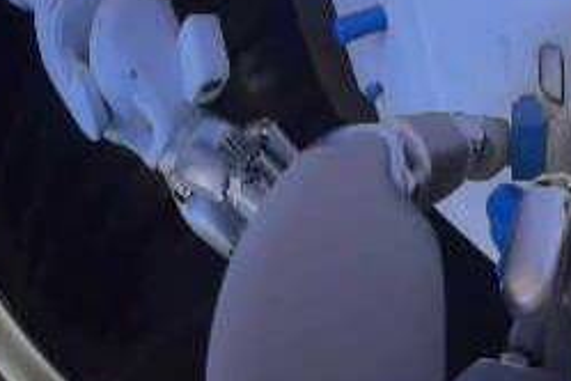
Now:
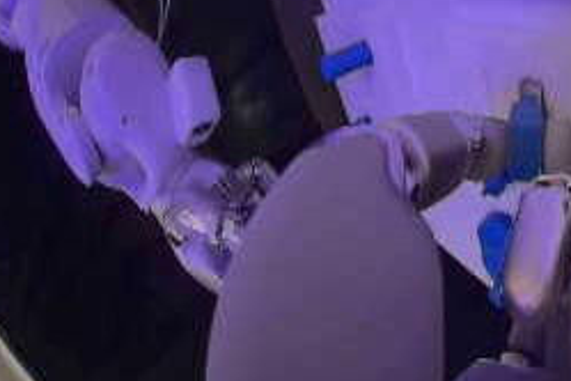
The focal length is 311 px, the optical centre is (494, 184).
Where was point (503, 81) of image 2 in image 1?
[521, 49]
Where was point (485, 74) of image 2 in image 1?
[503, 39]
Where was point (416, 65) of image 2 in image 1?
[432, 29]
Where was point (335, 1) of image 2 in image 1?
out of view
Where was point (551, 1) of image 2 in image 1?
out of view
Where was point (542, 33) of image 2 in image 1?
out of view
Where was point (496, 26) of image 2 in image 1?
out of view
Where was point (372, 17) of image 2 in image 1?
out of view
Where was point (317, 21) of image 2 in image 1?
out of view
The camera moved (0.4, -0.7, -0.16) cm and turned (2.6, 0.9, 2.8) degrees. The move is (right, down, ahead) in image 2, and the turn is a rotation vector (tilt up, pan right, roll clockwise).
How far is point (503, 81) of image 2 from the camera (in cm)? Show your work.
Match in image 1: (521, 49)
Lens distortion: too large to triangulate
Depth by eye ≈ 14.7 cm
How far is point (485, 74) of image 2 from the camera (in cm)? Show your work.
Match in image 1: (503, 39)
Lens distortion: too large to triangulate
Depth by eye ≈ 15.5 cm
